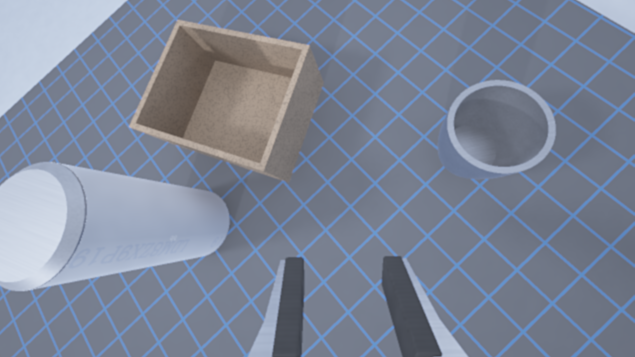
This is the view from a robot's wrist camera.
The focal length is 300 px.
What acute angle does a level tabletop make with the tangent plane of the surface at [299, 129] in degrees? 90
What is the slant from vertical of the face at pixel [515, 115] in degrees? 4
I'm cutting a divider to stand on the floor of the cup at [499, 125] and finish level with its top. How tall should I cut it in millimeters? 56
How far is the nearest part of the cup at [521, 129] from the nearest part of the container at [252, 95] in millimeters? 96
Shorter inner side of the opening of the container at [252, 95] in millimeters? 83
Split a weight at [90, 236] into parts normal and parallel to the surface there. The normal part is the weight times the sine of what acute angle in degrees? 0
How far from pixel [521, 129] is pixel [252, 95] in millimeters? 203
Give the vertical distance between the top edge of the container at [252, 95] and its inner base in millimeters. 53
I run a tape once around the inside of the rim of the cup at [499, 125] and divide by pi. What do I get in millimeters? 46
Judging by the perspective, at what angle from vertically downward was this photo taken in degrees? 14
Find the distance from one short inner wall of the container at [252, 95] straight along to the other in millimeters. 104
